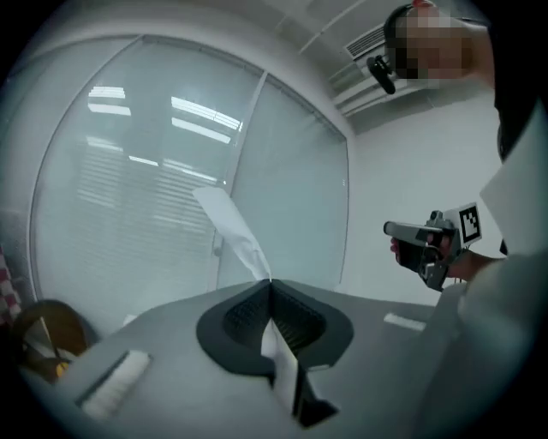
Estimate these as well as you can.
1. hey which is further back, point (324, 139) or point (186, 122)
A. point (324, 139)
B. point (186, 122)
A
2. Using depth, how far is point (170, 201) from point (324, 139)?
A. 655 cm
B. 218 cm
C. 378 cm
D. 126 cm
D
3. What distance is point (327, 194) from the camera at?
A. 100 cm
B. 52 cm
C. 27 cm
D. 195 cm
A
